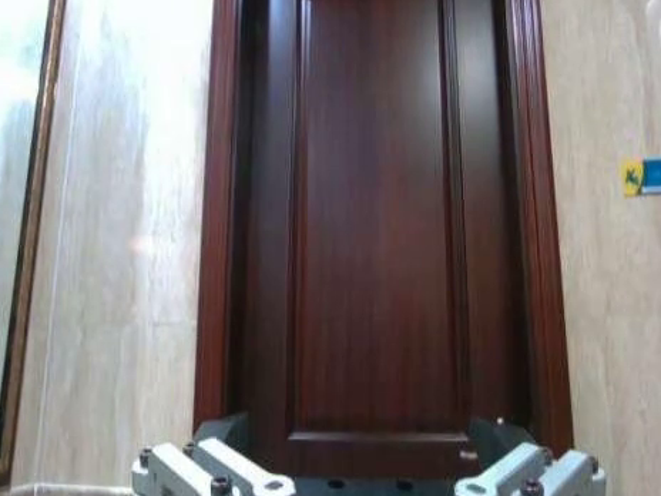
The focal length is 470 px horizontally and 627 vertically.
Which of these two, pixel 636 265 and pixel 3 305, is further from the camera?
pixel 3 305

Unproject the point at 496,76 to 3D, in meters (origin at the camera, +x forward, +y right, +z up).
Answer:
(1.222, 0.438, 0.339)

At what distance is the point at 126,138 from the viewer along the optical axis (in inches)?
46.18

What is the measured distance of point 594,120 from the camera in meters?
1.073

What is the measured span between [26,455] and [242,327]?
1.695ft

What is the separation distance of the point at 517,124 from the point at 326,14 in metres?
0.575

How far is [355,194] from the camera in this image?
1208 millimetres

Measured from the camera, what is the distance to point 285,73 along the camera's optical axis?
1293 mm

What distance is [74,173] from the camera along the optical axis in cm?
116.5

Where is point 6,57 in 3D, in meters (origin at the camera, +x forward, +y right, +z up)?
(1.237, -0.859, 0.377)

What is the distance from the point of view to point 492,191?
1.165m

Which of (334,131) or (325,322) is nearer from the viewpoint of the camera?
(325,322)

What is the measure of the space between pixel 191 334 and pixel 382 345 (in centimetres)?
45.5

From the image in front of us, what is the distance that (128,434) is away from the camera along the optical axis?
1.027m

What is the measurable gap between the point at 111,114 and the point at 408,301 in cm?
83.3

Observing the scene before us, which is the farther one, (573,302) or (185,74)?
(185,74)

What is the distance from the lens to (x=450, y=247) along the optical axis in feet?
3.775

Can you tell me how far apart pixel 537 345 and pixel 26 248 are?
1113mm

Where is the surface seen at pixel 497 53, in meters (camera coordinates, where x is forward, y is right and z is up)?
(1.225, 0.442, 0.385)

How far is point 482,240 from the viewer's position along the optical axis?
1.145 metres

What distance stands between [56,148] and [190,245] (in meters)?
0.395
